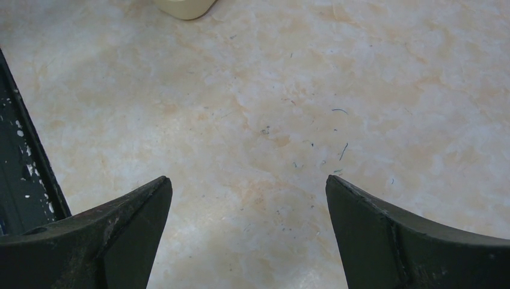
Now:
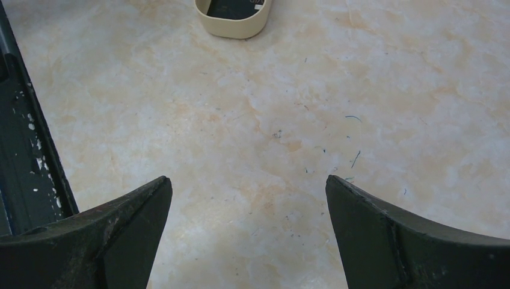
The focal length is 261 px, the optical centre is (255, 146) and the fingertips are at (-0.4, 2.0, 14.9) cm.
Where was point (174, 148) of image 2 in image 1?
[164, 148]
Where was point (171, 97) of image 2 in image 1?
[159, 98]
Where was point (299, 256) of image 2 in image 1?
[291, 249]
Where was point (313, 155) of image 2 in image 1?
[301, 149]
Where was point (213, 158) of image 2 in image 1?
[203, 156]
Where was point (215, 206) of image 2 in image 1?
[207, 204]
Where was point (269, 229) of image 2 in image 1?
[260, 224]
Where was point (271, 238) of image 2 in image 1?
[263, 232]
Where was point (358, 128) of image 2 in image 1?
[345, 121]
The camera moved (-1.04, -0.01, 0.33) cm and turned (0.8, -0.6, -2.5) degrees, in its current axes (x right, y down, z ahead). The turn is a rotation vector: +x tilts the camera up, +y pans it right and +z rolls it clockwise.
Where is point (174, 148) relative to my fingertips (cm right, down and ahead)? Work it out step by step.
In image 1: (164, 148)
Lens distortion: small
Without the rotation = (164, 148) rotated by (-0.8, 0.6, 2.5) degrees = (167, 148)
Parallax in x = 167 - 174 = -7 px, too small to triangulate
Depth by eye ~ 34.1 cm
Right of the camera = (x - centre x) * depth / focal length = (174 - 255) * 34.1 / 261 = -10.6 cm
Down from the camera = (y - centre y) * depth / focal length = (148 - 146) * 34.1 / 261 = 0.3 cm
Offset = (right, down, depth) - fingertips = (-10.6, 0.3, 34.1) - (-0.4, 2.0, 14.9) = (-10.2, -1.7, 19.2) cm
Between the fingers? no
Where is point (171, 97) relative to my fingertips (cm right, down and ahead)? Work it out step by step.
In image 1: (159, 98)
Lens distortion: small
Without the rotation = (159, 98) rotated by (-0.8, 0.6, 2.5) degrees = (164, 98)
Parallax in x = 164 - 171 = -7 px, too small to triangulate
Depth by eye ~ 36.2 cm
Right of the camera = (x - centre x) * depth / focal length = (171 - 255) * 36.2 / 261 = -11.7 cm
Down from the camera = (y - centre y) * depth / focal length = (97 - 146) * 36.2 / 261 = -6.8 cm
Offset = (right, down, depth) - fingertips = (-11.7, -6.8, 36.2) - (-0.4, 2.0, 14.9) = (-11.3, -8.8, 21.3) cm
Between the fingers? no
